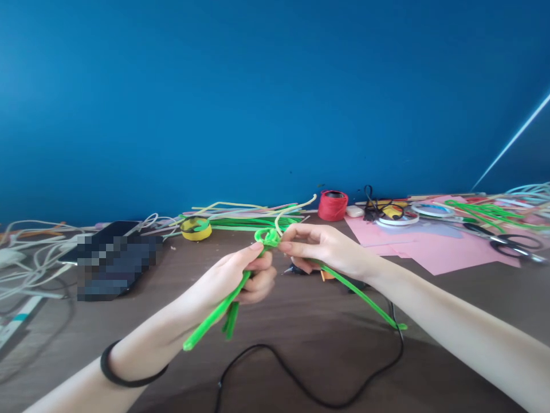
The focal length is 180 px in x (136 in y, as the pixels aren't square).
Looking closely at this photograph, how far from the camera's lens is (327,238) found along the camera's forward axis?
202 millimetres

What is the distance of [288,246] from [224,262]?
68mm

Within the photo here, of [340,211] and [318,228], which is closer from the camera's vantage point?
[318,228]

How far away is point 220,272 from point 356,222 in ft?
1.278

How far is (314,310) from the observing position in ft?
0.867

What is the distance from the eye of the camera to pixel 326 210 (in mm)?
465

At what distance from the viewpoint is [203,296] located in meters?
0.159

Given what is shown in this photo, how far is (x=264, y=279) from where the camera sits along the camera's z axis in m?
0.179

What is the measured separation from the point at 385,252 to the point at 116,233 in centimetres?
59.0

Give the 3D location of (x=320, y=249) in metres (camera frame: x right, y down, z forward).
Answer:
(0.047, 0.060, 0.187)

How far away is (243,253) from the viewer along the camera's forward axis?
17.7 centimetres

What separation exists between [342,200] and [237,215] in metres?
0.267

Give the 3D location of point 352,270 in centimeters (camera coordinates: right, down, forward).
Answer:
(7.8, 8.5, 18.1)

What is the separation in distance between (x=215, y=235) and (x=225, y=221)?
2.18 inches

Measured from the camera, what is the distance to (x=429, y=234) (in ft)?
1.321

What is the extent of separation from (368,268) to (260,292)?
0.112m

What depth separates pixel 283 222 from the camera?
0.456 m

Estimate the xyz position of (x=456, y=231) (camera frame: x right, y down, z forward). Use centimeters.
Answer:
(40.9, 7.6, 40.5)

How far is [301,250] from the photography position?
19.2 cm
